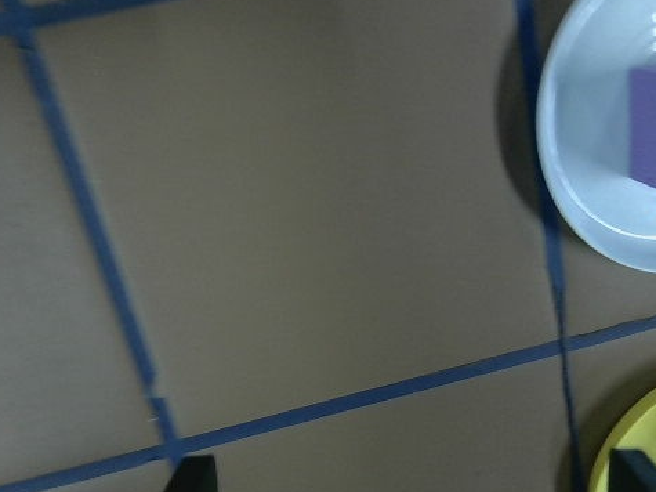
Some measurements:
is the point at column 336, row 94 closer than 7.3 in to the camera no
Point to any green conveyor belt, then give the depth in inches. I'd need a view that shows the green conveyor belt, and this one doesn't.
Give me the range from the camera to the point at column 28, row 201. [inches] roughly 13.5 in
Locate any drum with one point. No drum in view, so I can't say.
